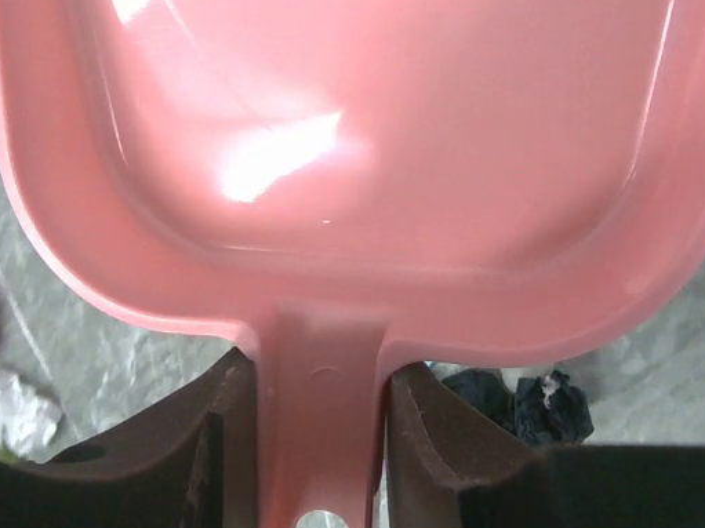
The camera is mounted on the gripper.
Operator: Tell me the distance from the viewpoint to the spot at (567, 82).
Robot: Roughly 11.7 centimetres
Operator: Less than 9 centimetres from the camera: is that where the spot at (160, 283) is?
Robot: No
Operator: How far does the spot at (309, 19) sit from the spot at (293, 97)?
Robot: Roughly 1.6 centimetres
Operator: Checking: how far is the spot at (293, 97) from my camera right now?
Robot: Roughly 12.6 centimetres
